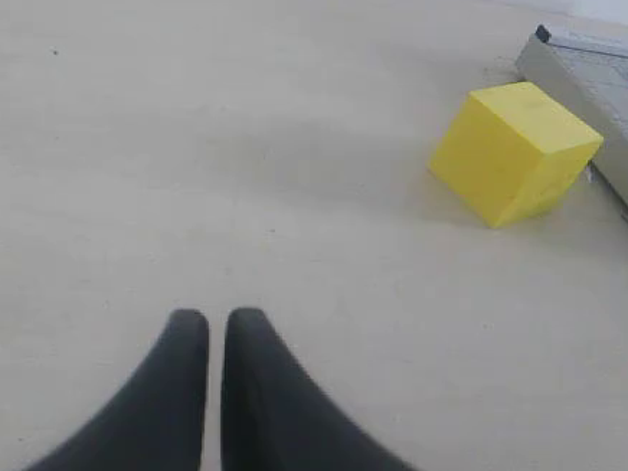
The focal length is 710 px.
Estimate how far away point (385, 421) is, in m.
0.29
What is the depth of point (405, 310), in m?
0.35
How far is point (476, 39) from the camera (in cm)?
62.5
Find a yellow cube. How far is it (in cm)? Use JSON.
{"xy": [516, 151], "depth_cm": 40.2}
